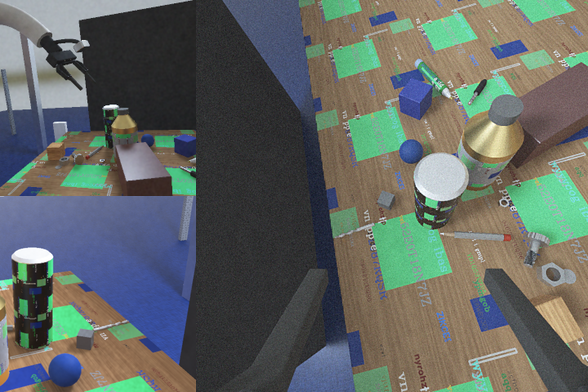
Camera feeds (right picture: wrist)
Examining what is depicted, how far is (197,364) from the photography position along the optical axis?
41.4cm

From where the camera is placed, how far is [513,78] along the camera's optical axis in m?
0.407

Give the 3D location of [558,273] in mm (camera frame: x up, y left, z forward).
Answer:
(-100, -213, 270)

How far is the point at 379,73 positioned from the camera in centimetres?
45.4

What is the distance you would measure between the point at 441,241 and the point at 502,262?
8.6cm

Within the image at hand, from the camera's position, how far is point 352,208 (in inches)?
13.65

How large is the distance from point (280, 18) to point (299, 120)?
124.9 cm

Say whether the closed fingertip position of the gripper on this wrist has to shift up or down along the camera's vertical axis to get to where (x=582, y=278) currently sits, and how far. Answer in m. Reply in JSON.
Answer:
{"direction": "down", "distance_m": 0.064}

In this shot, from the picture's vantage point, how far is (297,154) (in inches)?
46.82

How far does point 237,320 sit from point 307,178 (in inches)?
32.31

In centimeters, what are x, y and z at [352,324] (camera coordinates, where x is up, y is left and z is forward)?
(-17.3, 5.4, 28.6)

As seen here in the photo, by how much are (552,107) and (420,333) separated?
1.155 ft

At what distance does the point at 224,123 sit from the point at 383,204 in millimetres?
677

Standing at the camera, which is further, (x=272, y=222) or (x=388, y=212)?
(x=272, y=222)

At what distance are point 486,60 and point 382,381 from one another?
1.873ft

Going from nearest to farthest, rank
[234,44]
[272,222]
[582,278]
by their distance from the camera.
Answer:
[582,278]
[272,222]
[234,44]

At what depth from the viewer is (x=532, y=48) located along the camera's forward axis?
429mm

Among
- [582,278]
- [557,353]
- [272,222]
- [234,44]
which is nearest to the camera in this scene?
[557,353]

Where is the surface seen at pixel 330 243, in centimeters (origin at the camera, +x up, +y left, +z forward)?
(-24.2, 31.3, 108.1)

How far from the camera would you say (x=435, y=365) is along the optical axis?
25.9cm

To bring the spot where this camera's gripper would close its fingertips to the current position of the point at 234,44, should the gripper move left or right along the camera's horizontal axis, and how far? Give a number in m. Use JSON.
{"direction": "left", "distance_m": 0.651}

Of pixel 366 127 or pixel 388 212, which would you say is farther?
pixel 366 127

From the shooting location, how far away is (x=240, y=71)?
0.847 m

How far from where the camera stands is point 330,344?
917mm

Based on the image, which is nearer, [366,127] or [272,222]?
[366,127]

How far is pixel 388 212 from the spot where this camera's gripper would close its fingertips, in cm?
22.5

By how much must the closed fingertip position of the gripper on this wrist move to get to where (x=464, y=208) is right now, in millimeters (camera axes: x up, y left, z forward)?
(23, -103, 212)
